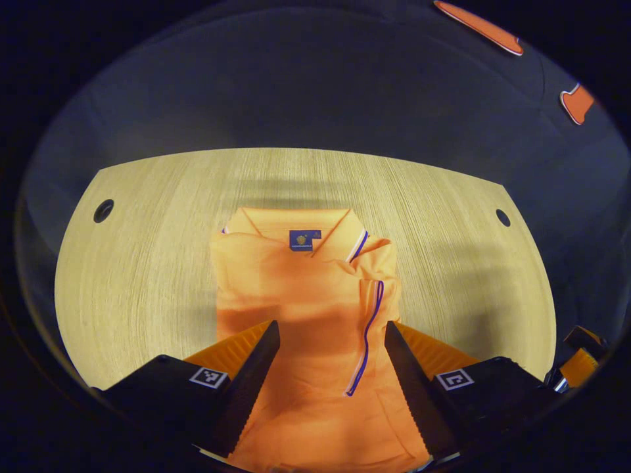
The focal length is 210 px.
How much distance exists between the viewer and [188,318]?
7.60 inches

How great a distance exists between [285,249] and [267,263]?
29 mm

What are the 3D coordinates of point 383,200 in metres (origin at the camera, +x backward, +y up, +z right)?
(-0.319, 0.067, 0.108)

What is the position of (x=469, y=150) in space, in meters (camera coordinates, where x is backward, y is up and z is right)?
(-0.328, 0.216, 0.327)

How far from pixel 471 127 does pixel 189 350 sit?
596 millimetres

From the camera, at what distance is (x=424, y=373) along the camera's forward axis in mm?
72

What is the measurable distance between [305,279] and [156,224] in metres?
0.251

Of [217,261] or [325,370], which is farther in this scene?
[217,261]

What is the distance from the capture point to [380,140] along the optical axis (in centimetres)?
34.2

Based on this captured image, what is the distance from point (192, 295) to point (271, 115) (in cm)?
32.1

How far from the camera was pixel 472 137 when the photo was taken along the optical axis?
291 mm

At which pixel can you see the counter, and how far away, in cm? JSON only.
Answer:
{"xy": [162, 263], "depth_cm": 22.5}

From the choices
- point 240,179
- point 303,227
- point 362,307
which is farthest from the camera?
point 240,179

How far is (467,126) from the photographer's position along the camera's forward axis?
27.0cm

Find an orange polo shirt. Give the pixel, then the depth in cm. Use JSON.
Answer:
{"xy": [300, 295], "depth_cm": 21.6}

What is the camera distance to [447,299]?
0.782ft

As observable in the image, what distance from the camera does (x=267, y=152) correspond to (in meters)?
0.350

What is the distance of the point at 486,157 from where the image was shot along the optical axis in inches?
13.22

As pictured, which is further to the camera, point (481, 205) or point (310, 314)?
point (481, 205)
